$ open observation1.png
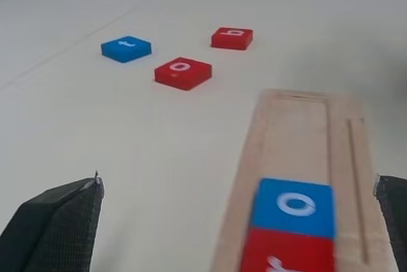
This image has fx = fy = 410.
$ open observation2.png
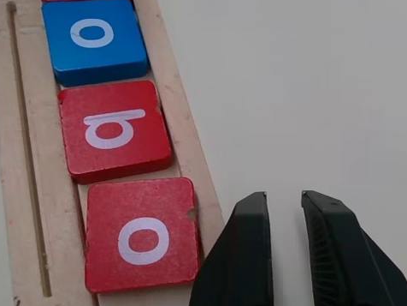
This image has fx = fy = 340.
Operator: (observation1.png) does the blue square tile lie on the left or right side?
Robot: right
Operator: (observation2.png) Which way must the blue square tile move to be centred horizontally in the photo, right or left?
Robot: right
